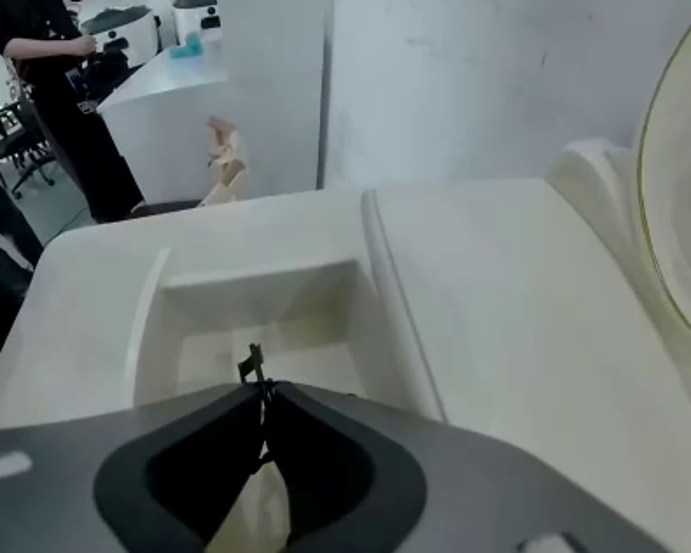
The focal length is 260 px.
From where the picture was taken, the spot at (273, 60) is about 53.0 centimetres away.
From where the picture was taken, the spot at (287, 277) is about 13.3 centimetres away.
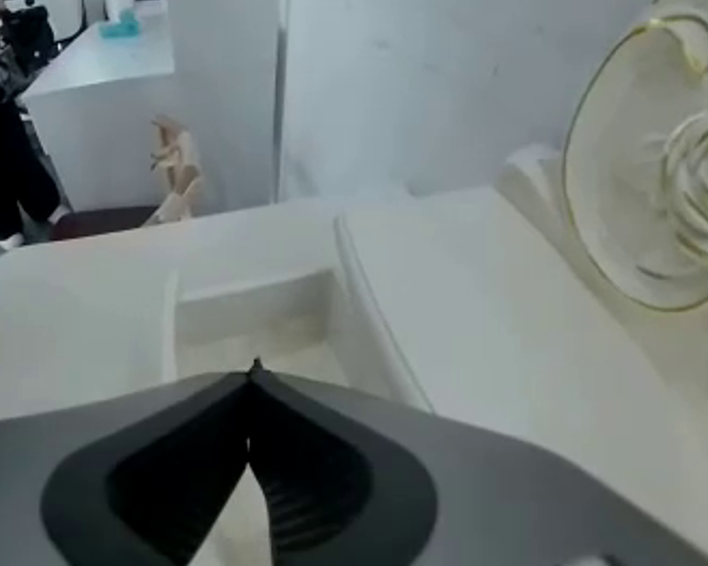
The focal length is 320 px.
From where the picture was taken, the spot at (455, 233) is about 21.2 centimetres away.
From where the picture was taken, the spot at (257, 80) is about 66.8 centimetres away.
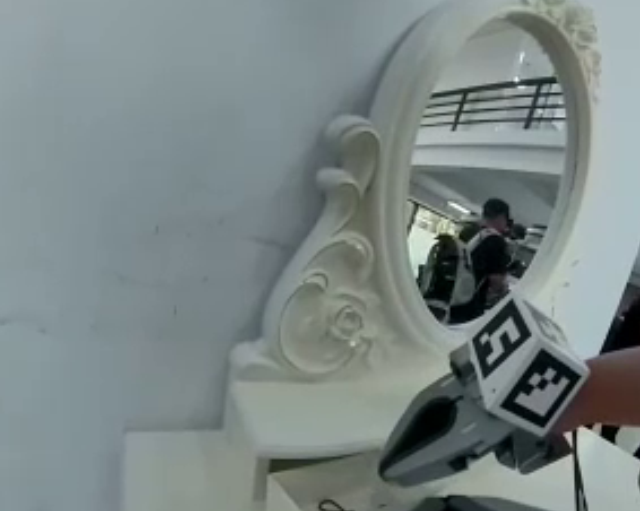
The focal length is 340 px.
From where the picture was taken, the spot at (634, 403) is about 17.8 centimetres away.
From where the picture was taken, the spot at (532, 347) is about 18.6 centimetres away.
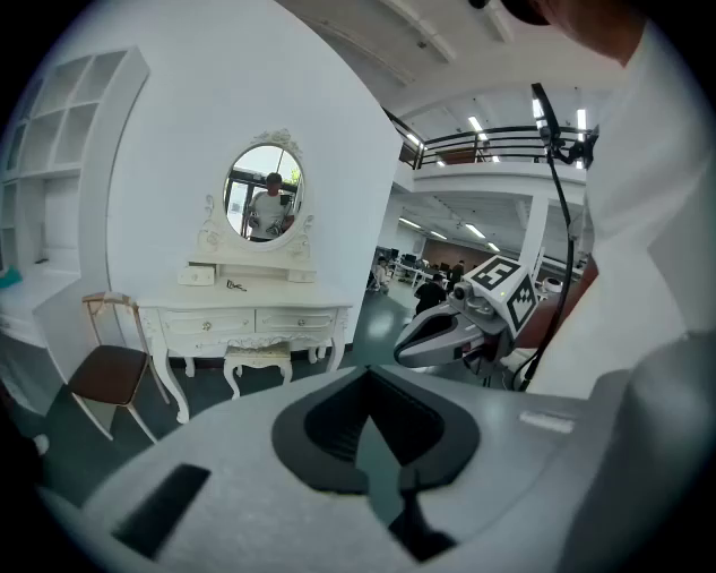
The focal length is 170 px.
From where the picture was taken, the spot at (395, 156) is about 125.6 centimetres away.
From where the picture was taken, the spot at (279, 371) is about 124.7 centimetres away.
